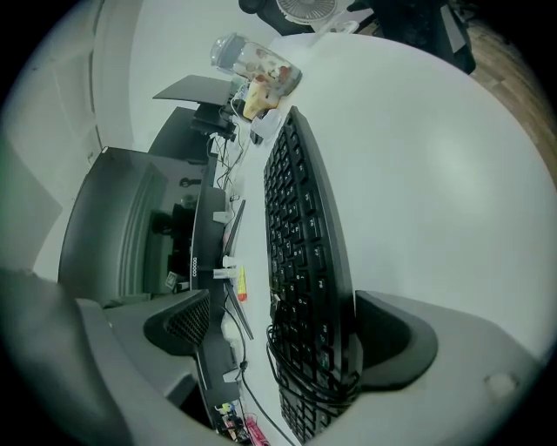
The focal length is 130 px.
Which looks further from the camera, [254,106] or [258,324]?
[254,106]

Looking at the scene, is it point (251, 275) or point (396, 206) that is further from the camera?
point (251, 275)

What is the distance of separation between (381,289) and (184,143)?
3.432 feet

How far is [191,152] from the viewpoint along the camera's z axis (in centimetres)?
66.4

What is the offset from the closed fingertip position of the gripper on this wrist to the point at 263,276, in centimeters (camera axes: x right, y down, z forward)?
(-2.2, 4.2, 12.2)

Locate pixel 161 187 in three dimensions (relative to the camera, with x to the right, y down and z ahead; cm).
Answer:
(-32.0, -10.0, 27.9)

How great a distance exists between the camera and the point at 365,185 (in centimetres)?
10.3

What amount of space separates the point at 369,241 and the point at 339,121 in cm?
13.9

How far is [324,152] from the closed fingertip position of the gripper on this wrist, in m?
0.158

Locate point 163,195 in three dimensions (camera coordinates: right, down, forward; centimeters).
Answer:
(-30.8, -7.7, 27.8)

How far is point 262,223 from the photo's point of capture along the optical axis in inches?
9.81

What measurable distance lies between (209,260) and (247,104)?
0.476 m

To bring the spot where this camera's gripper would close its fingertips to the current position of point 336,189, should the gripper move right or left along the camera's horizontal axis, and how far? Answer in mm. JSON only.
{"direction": "right", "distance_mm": 66}

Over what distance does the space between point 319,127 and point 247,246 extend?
266 millimetres

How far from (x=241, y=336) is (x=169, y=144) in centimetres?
101.5

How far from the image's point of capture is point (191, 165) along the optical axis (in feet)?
1.158

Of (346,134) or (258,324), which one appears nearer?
(346,134)

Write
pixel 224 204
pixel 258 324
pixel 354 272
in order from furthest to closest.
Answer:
pixel 224 204, pixel 258 324, pixel 354 272

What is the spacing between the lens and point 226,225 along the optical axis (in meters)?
0.444

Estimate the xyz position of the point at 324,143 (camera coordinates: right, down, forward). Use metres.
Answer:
(0.056, -0.101, 0.143)

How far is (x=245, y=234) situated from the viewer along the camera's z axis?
1.018ft

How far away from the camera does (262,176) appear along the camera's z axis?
0.891 feet

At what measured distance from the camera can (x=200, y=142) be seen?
708mm

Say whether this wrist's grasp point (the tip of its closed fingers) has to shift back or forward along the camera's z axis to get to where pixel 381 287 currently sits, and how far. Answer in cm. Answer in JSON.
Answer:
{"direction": "back", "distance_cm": 2.4}

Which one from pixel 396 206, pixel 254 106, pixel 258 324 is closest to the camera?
pixel 396 206

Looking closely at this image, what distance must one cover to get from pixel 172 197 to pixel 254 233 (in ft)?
0.830

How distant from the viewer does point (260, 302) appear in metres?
0.228
